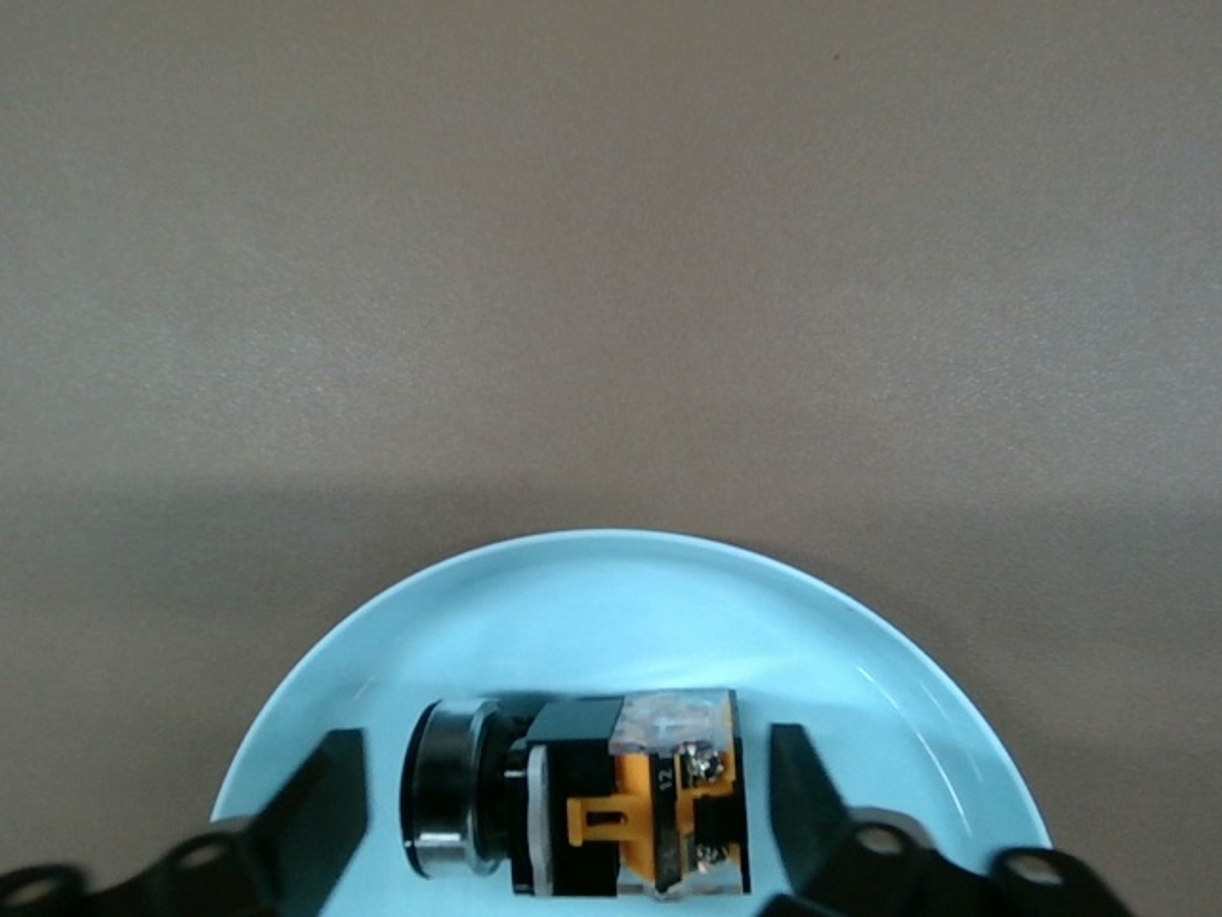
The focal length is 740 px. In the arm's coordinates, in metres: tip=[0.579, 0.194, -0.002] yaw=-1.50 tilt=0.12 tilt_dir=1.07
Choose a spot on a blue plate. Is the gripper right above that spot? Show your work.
Blue plate: pixel (575, 612)
Spot straight below the gripper: (570, 746)
Offset right in the picture ≈ 0.001 m
Offset up in the picture ≈ 0.029 m
Picture right, in the arm's axes = (cos(yaw), sin(yaw)) = (cos(-1.50), sin(-1.50)) = (0.071, -0.997)
Picture up, in the arm's axes = (-sin(yaw), cos(yaw)) = (0.997, 0.071)
Move = offset right · picture right + offset up · picture up = 0.001 · (0.071, -0.997) + 0.029 · (0.997, 0.071) = (0.029, 0.001) m
Goal = tip + move = (0.579, 0.194) + (0.029, 0.001) = (0.608, 0.195) m
Distance to move = √(0.029² + 0.001²) = 0.029 m
Lined up (within 0.02 m)? 0.029 ≥ 0.02, so no
